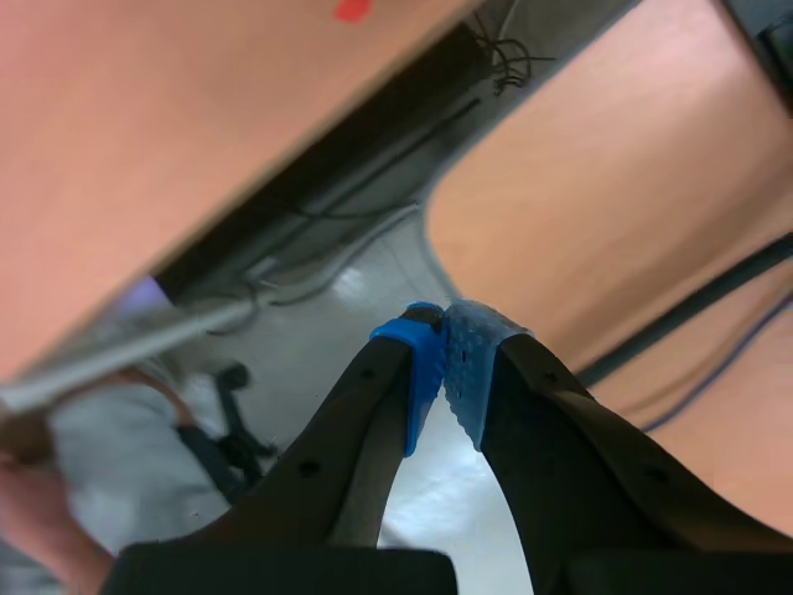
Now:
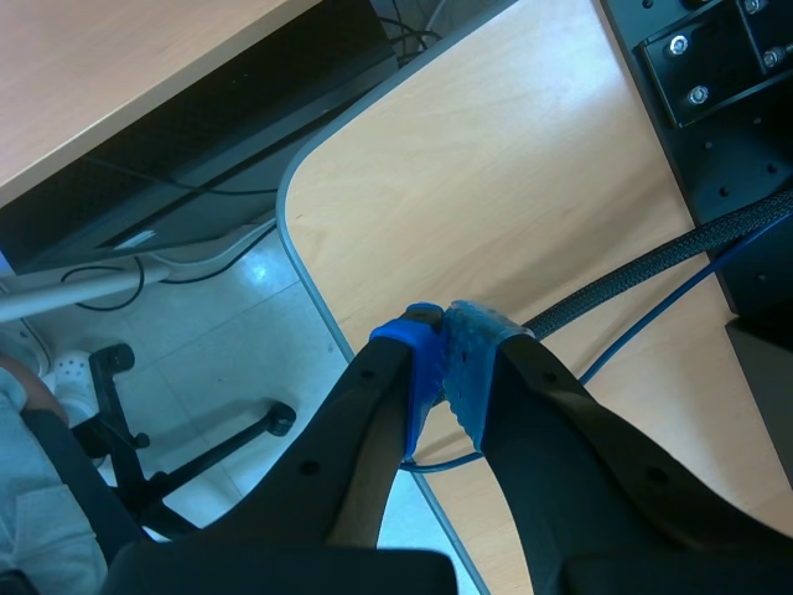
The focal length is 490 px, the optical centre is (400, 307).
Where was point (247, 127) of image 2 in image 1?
[362, 155]
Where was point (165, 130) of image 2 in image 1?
[293, 168]
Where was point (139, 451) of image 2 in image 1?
[259, 462]
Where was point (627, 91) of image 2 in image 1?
[751, 78]
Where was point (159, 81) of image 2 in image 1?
[306, 128]
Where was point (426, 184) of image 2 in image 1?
[555, 190]
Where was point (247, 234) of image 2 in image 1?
[343, 253]
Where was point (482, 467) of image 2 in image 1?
hidden
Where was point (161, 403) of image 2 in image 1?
[276, 416]
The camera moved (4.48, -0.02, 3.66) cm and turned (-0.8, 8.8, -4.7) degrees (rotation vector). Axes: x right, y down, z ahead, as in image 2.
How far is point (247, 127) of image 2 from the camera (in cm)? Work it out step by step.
In image 1: (362, 155)
Lens distortion: small
With the camera's turn undone = (362, 155) rotated by (0.8, -8.8, 4.7) degrees = (298, 138)
Disparity in x = 298 − 247 = 51 px
Pixels from centre = 298 − 400 = -102 px
Depth = (focal length × move right − pixels from centre × move ahead) ÷ disparity = (490 × 4.48 − (-102) × 3.66) ÷ 51 = (2195.2 − (-373.32)) ÷ 51 = 2568.52 ÷ 51 = 50.4 cm
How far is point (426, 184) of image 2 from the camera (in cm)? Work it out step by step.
In image 1: (555, 190)
Lens distortion: small
With the camera's turn undone = (555, 190) rotated by (0.8, -8.8, 4.7) degrees = (485, 197)
Disparity in x = 485 − 426 = 59 px
Pixels from centre = 485 − 400 = 85 px
Depth = (focal length × move right − pixels from centre × move ahead) ÷ disparity = (490 × 4.48 − 85 × 3.66) ÷ 59 = (2195.2 − 311.1) ÷ 59 = 1884.1 ÷ 59 = 31.9 cm
